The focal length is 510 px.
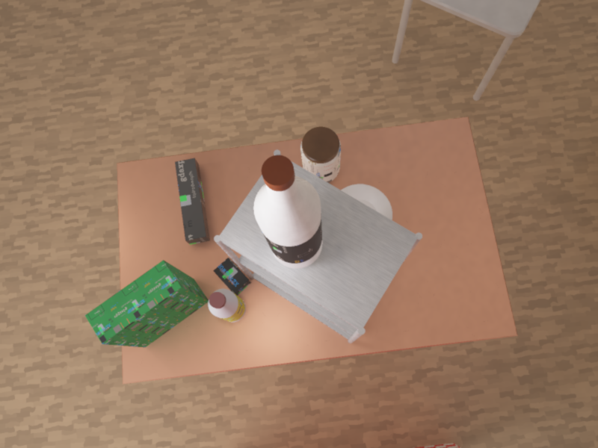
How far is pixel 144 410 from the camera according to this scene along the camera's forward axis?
1910 millimetres

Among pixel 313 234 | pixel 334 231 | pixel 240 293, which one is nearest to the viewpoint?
pixel 313 234

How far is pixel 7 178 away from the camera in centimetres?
218.6

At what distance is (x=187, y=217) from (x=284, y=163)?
69.5 centimetres

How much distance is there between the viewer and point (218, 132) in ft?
7.18

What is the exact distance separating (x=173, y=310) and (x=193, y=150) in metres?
1.29

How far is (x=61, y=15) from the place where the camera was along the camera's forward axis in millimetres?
2386

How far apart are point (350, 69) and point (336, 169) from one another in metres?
1.24

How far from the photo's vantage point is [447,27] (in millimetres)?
2260

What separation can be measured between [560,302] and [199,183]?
1483mm

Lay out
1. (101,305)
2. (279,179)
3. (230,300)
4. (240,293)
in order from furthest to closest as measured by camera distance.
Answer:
(240,293) > (230,300) > (101,305) > (279,179)

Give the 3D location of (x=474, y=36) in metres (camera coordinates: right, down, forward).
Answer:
(0.765, -0.817, 2.240)

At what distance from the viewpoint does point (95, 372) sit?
1955mm

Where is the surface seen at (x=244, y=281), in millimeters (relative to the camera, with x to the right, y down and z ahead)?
(-115, 121, 1085)

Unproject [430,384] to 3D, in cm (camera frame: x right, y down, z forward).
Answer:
(48.3, 58.7, 187.9)

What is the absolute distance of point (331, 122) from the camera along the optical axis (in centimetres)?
217.1

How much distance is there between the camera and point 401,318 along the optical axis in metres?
1.08

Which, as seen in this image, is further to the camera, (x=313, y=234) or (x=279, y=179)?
(x=313, y=234)

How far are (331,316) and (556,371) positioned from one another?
135.7 centimetres

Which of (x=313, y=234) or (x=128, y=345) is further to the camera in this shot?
(x=128, y=345)

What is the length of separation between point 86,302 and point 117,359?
265 mm

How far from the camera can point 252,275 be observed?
1090mm
